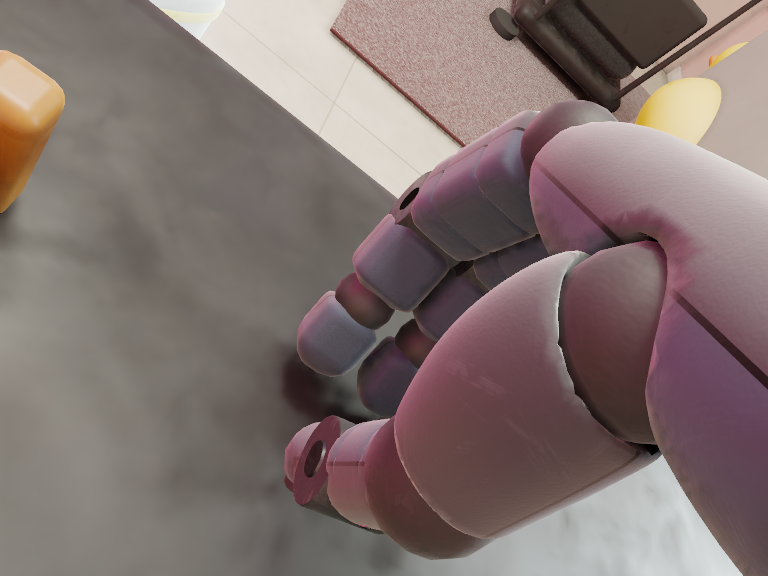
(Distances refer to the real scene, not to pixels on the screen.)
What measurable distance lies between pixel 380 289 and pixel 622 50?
2.590 meters

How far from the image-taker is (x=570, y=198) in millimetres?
90

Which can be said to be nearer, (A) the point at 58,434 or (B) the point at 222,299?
(A) the point at 58,434

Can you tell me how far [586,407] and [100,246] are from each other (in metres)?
0.114

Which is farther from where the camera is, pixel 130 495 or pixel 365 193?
pixel 365 193

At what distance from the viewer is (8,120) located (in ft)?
0.355

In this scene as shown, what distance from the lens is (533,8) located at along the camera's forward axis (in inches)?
93.53

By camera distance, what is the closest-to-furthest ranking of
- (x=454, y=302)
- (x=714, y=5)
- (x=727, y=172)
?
(x=727, y=172) < (x=454, y=302) < (x=714, y=5)

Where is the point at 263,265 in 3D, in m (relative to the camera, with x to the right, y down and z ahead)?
(-0.031, -0.006, 0.172)

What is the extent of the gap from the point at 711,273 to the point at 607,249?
16 mm

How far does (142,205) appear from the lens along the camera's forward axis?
0.513 feet

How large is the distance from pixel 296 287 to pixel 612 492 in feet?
0.433

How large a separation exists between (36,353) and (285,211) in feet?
0.253

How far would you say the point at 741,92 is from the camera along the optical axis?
5.952ft

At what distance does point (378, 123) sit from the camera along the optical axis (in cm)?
171.2

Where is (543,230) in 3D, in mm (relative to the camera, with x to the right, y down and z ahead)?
(24, -9, 99)

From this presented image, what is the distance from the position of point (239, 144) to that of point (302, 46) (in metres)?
1.573

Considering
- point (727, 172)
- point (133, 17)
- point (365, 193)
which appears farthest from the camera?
point (365, 193)

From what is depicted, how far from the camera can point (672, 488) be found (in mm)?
250

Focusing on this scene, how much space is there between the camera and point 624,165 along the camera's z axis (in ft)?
0.280

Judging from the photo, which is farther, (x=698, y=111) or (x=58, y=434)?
(x=698, y=111)

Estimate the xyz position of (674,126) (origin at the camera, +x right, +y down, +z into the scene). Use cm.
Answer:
(81.9, -45.5, 187.5)

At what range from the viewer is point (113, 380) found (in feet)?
0.442
